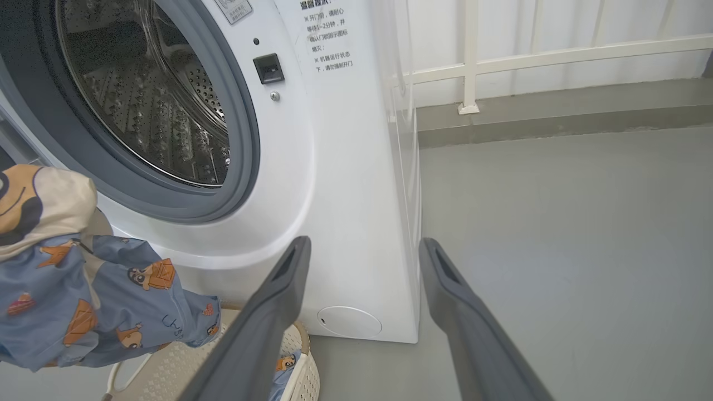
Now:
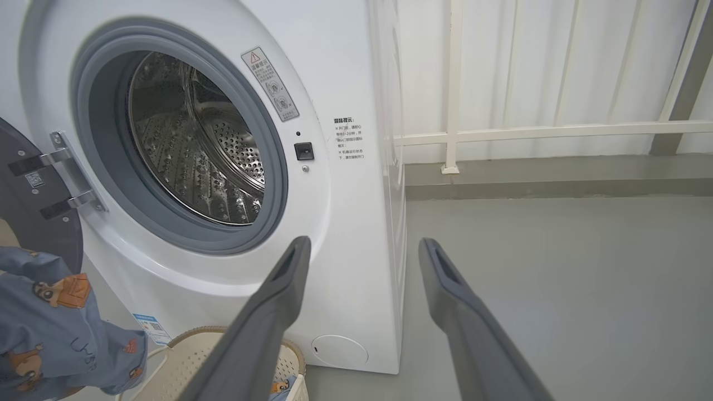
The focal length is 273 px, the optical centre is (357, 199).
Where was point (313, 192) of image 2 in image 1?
[292, 131]
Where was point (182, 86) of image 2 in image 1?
[141, 25]
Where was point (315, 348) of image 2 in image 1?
[322, 320]
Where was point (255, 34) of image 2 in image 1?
out of view
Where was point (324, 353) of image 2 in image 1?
[332, 324]
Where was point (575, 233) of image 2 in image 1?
[618, 172]
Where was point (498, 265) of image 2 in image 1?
[528, 214]
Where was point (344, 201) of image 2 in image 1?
[332, 138]
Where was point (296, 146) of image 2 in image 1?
[256, 62]
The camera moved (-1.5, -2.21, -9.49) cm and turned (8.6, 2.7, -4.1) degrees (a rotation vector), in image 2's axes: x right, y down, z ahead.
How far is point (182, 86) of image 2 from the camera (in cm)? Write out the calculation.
Same point in image 1: (141, 25)
Lens distortion: too large to triangulate
Depth ~ 65.8 cm
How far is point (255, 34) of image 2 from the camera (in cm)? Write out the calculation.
Same point in image 1: out of view, so can't triangulate
Depth ~ 28.0 cm
